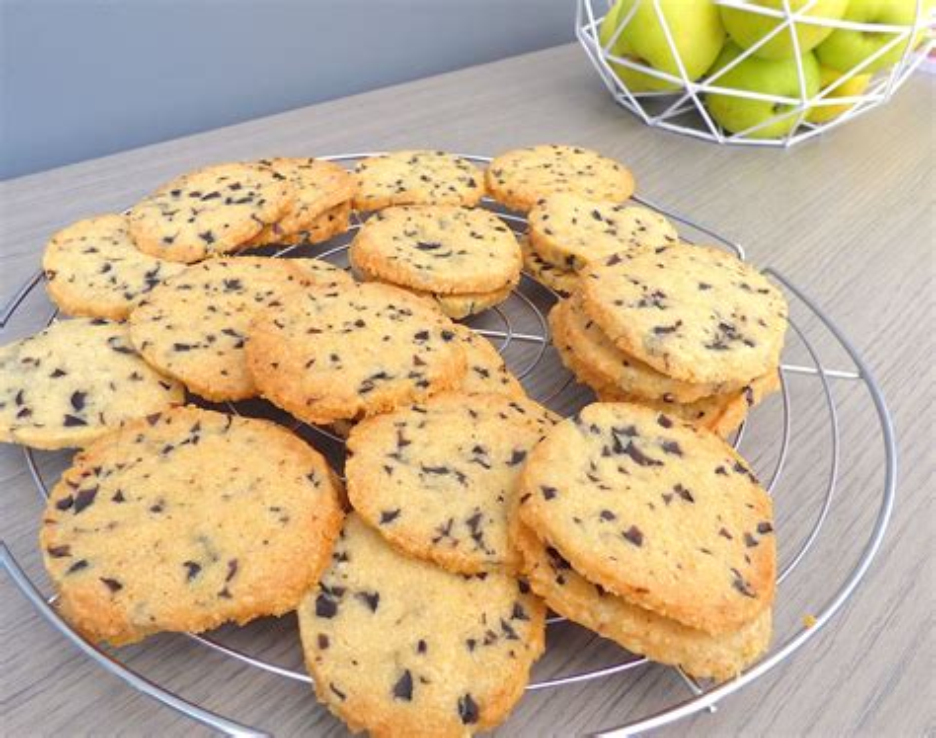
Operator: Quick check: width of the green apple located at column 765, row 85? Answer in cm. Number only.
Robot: 7.0
